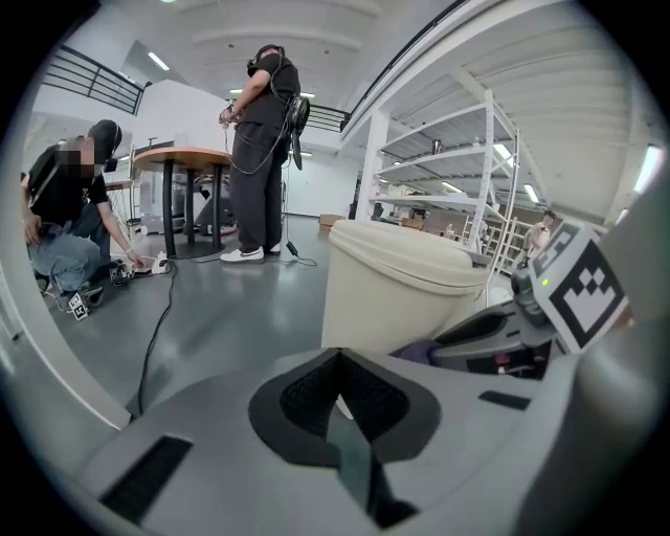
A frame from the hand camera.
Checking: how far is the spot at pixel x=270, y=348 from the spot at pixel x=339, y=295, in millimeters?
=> roughly 348 mm
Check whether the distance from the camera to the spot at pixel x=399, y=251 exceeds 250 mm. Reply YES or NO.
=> NO
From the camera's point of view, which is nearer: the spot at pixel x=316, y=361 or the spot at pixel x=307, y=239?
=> the spot at pixel x=316, y=361
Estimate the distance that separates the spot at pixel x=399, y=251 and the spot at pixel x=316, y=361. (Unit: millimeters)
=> roughly 132 mm
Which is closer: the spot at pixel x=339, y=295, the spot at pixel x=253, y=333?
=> the spot at pixel x=339, y=295
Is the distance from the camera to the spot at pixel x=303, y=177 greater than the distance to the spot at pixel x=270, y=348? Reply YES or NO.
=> YES
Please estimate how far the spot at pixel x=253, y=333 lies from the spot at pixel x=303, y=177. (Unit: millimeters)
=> roughly 5874 mm
